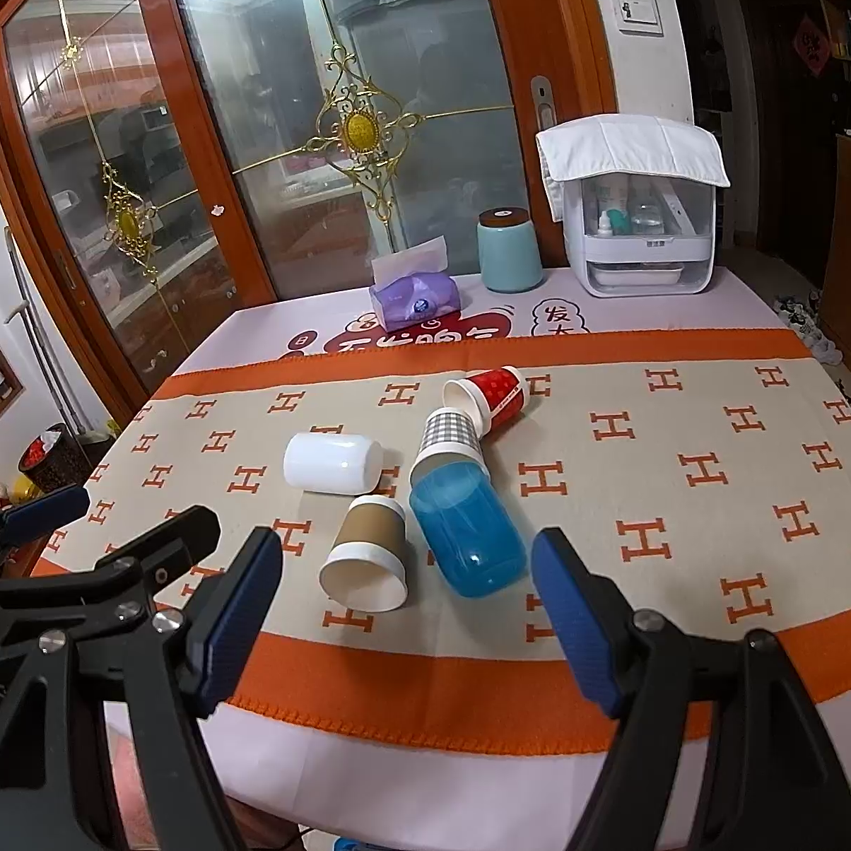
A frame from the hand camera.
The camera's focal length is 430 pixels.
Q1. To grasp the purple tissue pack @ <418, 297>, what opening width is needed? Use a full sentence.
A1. To grasp the purple tissue pack @ <418, 297>, the gripper must open about 8.2 cm.

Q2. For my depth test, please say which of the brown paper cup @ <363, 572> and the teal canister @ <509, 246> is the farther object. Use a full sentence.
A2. Out of the brown paper cup @ <363, 572> and the teal canister @ <509, 246>, the one further from the camera is the teal canister.

